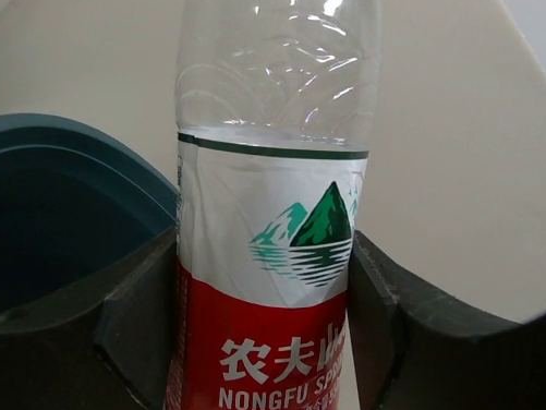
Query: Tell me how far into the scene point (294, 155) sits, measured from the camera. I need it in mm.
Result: Maybe 102 mm.
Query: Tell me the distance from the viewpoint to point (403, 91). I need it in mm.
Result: About 433 mm from the camera.
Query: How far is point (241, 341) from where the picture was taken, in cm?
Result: Somewhere near 11.0 cm.
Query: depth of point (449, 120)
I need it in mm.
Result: 431 mm.
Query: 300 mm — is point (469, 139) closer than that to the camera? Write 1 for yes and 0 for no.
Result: 0
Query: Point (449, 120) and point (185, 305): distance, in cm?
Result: Around 39.1 cm, point to point.
